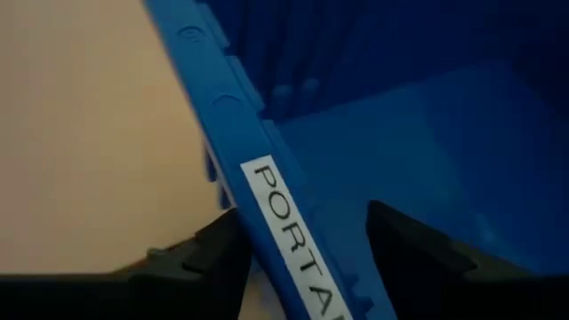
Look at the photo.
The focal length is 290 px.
- range to the spot at pixel (x=15, y=205) (millimeters): 325
- the spot at pixel (x=152, y=114) camera distance (millimeters): 388
- distant one of the spot at pixel (x=156, y=131), the spot at pixel (x=49, y=50): spot at pixel (x=49, y=50)
- greater camera distance (the spot at pixel (x=310, y=270), the spot at pixel (x=47, y=111)): spot at pixel (x=47, y=111)
- line length the spot at pixel (x=47, y=111) to the spot at pixel (x=152, y=114) (millimeters): 141
- measured distance the spot at pixel (x=156, y=131) to the spot at pixel (x=29, y=180) (millimeters): 154
- the spot at pixel (x=29, y=180) depth estimate (millimeters): 340
